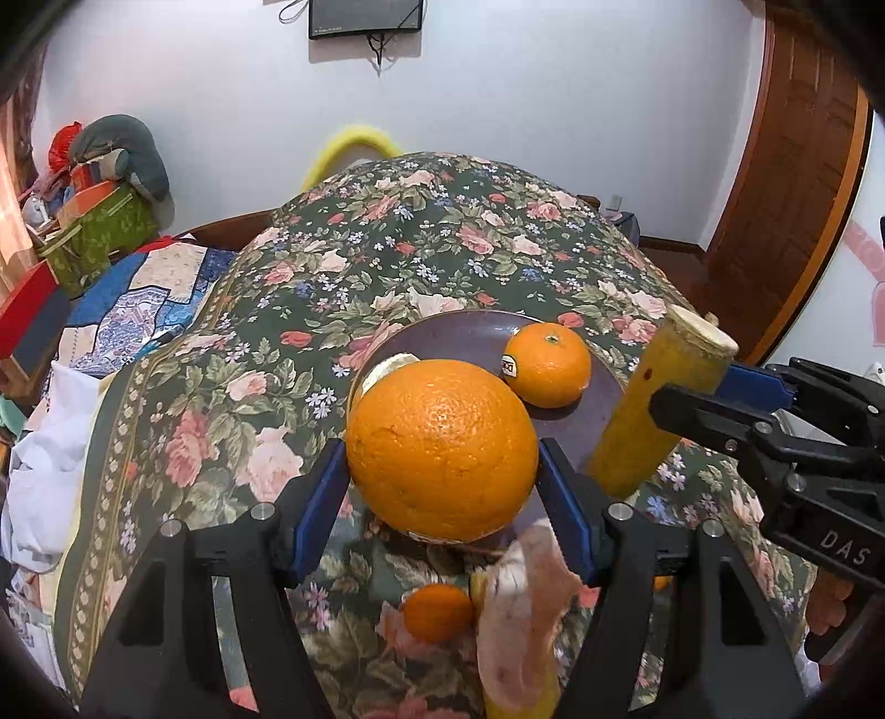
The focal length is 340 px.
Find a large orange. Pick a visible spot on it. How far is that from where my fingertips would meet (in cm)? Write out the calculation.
Where the fingertips would meet: pixel (443, 445), depth: about 13.1 cm
Large orange: pixel (441, 440), depth: about 9.1 cm
Ahead = object depth - fingertip depth = 9.1 - 13.1 = -4.0 cm
Right of the fingertips: about 0.0 cm
Down from the fingertips: about -1.2 cm
Straight-line distance = sqrt(ahead^2 + right^2 + down^2) = sqrt((-4.0)^2 + 0.0^2 + (-1.2)^2) = 4.2 cm
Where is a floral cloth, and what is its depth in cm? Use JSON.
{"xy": [204, 428], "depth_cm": 18.3}
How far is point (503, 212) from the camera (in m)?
0.468
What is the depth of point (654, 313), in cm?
34.2
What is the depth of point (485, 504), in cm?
9.2
